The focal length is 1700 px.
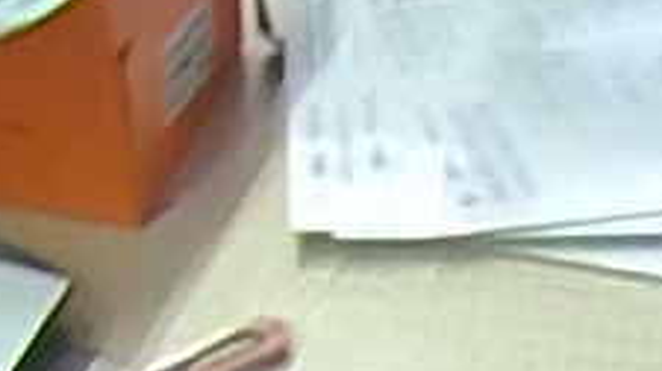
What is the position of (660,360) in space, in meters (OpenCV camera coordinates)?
(0.124, 0.066, 0.641)

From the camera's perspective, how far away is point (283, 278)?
26.21 inches

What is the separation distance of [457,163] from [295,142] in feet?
0.23

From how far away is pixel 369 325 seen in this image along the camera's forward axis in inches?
25.63

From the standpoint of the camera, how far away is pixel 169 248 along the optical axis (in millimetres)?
686

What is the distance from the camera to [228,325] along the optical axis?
0.66m

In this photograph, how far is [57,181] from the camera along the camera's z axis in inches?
27.58

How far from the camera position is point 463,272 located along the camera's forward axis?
2.222 ft

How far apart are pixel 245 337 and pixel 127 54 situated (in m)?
0.12

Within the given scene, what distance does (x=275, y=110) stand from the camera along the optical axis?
74.4 cm

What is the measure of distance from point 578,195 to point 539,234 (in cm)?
2.6

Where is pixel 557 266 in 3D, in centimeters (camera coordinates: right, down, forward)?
(9.0, 3.2, 67.8)

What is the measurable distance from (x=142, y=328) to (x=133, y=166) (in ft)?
0.22

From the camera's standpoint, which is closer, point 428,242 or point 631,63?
point 428,242

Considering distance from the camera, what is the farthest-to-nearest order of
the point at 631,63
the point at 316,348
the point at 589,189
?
the point at 631,63 > the point at 589,189 > the point at 316,348

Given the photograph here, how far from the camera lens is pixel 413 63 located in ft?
2.54

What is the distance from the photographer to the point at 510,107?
752mm

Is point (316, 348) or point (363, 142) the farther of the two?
point (363, 142)

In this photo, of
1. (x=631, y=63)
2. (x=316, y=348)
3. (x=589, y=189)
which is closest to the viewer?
(x=316, y=348)

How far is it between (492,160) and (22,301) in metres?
0.21

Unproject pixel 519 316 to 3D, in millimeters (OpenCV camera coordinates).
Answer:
(73, 51, 660)

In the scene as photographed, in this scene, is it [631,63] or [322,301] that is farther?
[631,63]

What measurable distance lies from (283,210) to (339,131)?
63 mm
